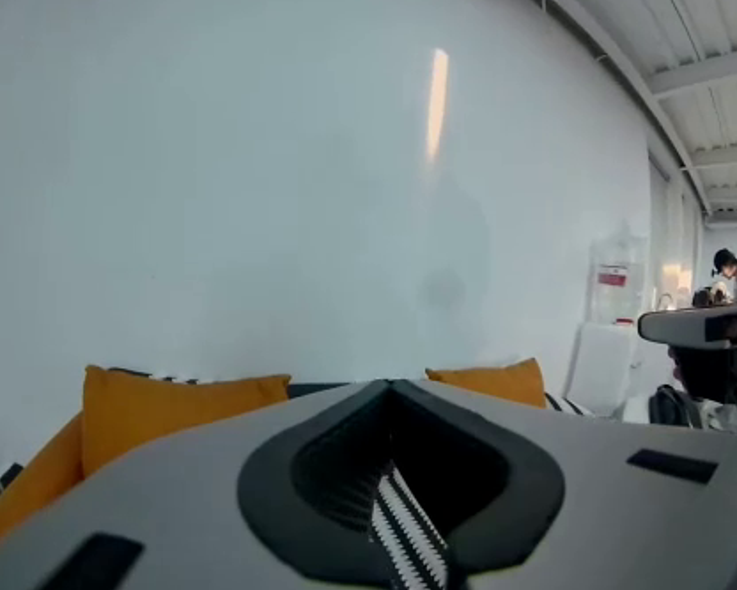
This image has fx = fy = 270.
As far as I can tell, the spot at pixel (x=218, y=263) is 66.6 cm from the camera.
Looking through the camera, the spot at pixel (x=518, y=73) is about 85.9 cm away.
The spot at pixel (x=310, y=372) appears at a camera distance of 79.5 cm.
The z-distance from the camera to the spot at pixel (x=293, y=105) is 63.7 cm.
The straight-line distance between the spot at pixel (x=518, y=73) and the spot at pixel (x=218, y=263) is 144.2 cm.
Looking through the camera, the spot at pixel (x=312, y=307) is about 76.6 cm away.
The scene depth at the spot at pixel (x=270, y=218) is 68.6 cm.
